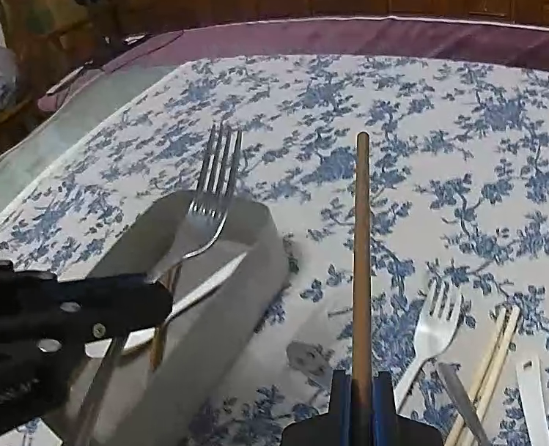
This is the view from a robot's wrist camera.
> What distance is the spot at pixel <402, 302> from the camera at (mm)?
290
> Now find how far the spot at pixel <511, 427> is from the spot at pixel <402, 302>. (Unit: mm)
113
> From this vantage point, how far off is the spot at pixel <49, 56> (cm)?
164.2
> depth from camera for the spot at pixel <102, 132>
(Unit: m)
0.698
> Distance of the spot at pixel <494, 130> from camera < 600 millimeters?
yep
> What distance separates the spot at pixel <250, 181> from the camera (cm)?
45.2
